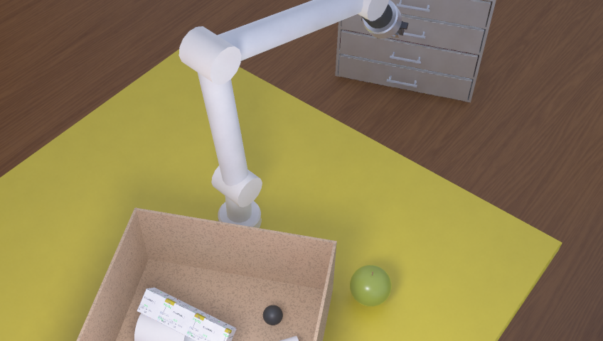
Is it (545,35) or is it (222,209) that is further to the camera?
(545,35)

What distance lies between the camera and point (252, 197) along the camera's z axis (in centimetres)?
156.3

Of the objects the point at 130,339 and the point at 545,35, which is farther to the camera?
the point at 545,35

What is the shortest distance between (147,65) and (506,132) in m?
1.49

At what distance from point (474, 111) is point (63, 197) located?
5.932 feet

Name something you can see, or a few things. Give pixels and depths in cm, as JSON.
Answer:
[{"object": "ball", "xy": [272, 315], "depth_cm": 146.5}]

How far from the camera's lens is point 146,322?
4.601 feet

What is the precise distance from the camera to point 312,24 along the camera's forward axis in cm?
138.7

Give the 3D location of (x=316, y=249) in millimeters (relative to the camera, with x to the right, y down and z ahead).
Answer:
(29, 151, 1447)

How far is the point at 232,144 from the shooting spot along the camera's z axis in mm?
1423

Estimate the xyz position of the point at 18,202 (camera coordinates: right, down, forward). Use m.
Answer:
(-0.636, 0.071, 1.694)

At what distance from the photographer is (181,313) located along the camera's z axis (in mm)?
1348

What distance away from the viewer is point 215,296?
1534 millimetres

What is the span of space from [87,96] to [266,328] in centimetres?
183.4

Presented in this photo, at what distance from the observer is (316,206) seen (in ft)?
5.57

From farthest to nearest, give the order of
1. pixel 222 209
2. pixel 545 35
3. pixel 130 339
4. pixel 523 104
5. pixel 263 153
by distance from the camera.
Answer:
pixel 545 35 → pixel 523 104 → pixel 263 153 → pixel 222 209 → pixel 130 339

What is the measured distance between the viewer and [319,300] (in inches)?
60.25

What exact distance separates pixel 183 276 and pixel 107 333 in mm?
213
